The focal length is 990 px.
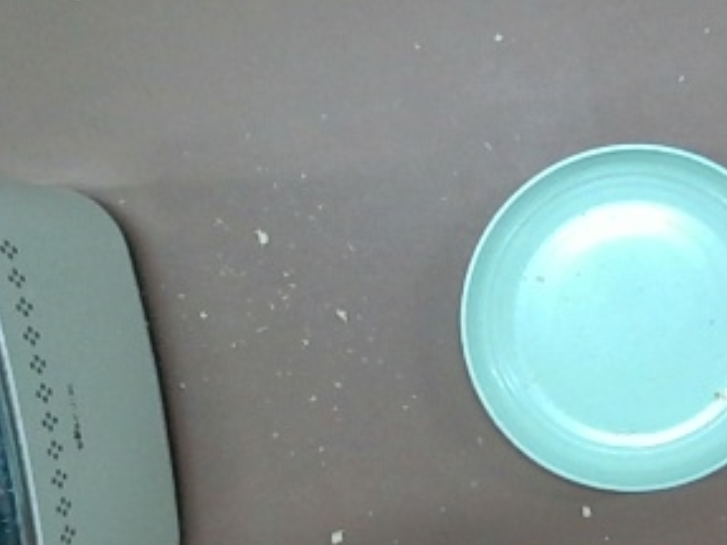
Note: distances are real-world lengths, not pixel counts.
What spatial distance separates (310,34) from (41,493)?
296mm

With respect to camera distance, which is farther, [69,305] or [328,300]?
[328,300]

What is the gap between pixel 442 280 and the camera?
0.582 metres

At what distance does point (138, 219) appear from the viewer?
2.019 feet

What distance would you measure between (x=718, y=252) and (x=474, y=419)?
0.173m

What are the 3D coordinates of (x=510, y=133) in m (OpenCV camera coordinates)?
(0.086, -0.081, 0.575)

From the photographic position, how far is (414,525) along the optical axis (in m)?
0.585

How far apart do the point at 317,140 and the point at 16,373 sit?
0.734 ft

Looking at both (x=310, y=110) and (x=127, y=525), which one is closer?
(x=127, y=525)

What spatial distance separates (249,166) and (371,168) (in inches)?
2.82

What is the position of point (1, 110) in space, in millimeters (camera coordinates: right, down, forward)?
(-208, -94, 630)

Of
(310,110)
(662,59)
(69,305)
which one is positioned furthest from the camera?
(310,110)

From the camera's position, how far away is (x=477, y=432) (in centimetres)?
57.8

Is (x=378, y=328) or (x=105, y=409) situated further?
(x=378, y=328)

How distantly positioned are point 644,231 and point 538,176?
0.070m

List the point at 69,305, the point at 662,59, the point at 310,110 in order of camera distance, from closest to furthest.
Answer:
the point at 69,305, the point at 662,59, the point at 310,110

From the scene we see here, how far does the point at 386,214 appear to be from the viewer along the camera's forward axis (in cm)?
58.8

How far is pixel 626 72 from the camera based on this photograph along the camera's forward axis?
0.562 meters

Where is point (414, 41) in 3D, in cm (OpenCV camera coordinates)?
(3.1, -13.3, 58.5)

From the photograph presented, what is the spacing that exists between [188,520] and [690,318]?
1.063 ft

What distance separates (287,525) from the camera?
23.60 inches

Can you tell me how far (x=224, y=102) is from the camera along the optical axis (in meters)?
0.606

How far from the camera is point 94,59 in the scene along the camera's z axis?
2.034 ft
